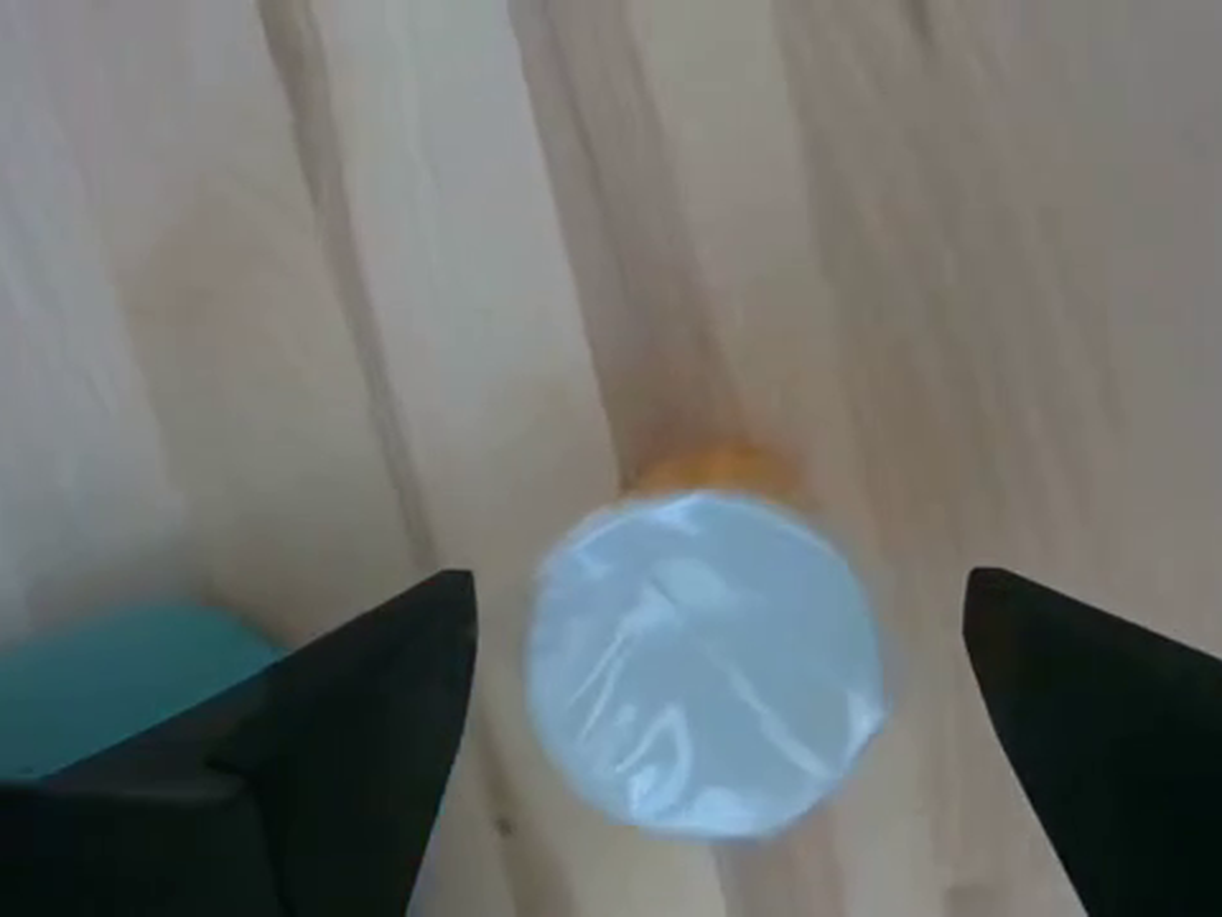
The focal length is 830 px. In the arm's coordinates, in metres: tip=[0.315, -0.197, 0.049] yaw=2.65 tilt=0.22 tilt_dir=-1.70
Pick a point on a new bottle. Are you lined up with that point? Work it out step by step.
New bottle: at (701, 666)
Going straight down, the gripper lands at: (727, 610)
Offset right in the picture: about -0.003 m
Offset up in the picture: about -0.004 m
Picture right, in the arm's axes = (cos(yaw), sin(yaw)) = (cos(2.65), sin(2.65)) = (-0.882, 0.472)
Picture up, in the arm's axes = (-sin(yaw), cos(yaw)) = (-0.472, -0.882)
Move = offset right * picture right + offset up * picture up = -0.003 * (-0.882, 0.472) + (-0.004) * (-0.472, -0.882) = (0.005, 0.002) m
New position = tip + move = (0.315, -0.197) + (0.005, 0.002) = (0.320, -0.195) m
Distance to move = sqrt(0.005^2 + 0.002^2) = 0.005 m
Lined up (within 0.02 m)? 0.005 < 0.02, so yes
